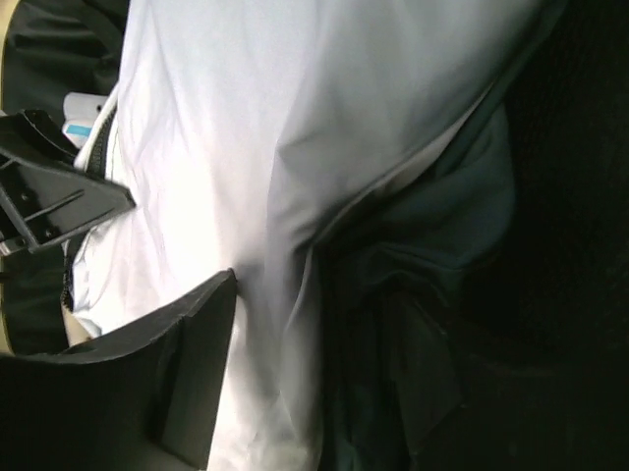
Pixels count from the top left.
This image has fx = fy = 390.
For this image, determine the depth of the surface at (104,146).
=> 25.3 centimeters
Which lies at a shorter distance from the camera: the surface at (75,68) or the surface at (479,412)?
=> The surface at (479,412)
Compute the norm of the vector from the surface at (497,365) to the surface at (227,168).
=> 12.0 centimeters
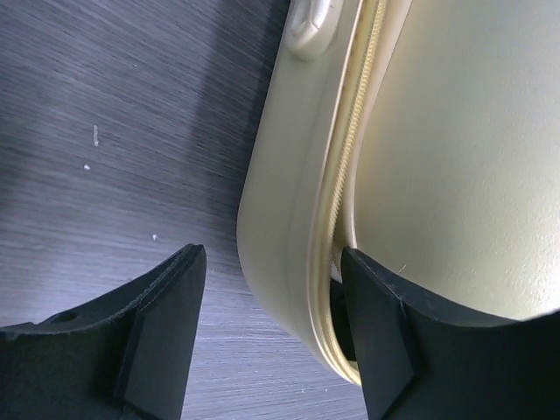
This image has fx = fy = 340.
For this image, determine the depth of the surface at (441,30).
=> 13.6 centimeters
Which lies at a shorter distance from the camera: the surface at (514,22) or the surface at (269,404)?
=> The surface at (514,22)
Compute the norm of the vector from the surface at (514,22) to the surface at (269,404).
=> 30.8 centimeters
